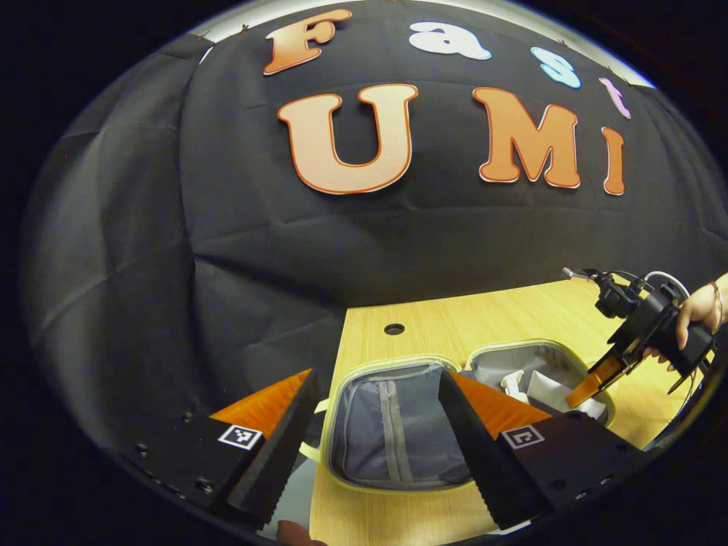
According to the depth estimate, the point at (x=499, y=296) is 26.6 inches from the camera.
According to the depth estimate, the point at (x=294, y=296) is 29.3 inches from the camera.
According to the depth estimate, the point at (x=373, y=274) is 27.5 inches from the camera.
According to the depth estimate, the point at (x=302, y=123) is 18.4 inches from the camera.
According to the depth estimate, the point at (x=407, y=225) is 23.9 inches from the camera.
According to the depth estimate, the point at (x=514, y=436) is 2.4 inches from the camera.
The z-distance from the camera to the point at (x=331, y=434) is 12.0 inches.
